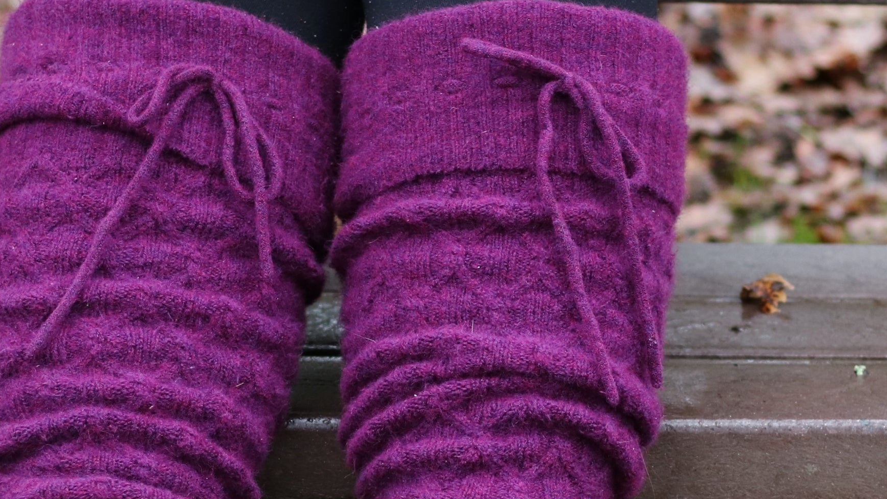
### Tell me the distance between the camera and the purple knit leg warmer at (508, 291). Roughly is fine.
Roughly 115 cm.

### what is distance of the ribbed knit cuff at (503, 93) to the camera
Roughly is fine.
Roughly 117 cm.

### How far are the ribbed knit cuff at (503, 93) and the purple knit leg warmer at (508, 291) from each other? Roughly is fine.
Roughly 10 cm.

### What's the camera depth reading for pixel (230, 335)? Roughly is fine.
Roughly 117 cm.

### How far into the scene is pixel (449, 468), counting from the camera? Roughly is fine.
Roughly 115 cm.

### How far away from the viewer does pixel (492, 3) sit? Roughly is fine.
Roughly 118 cm.

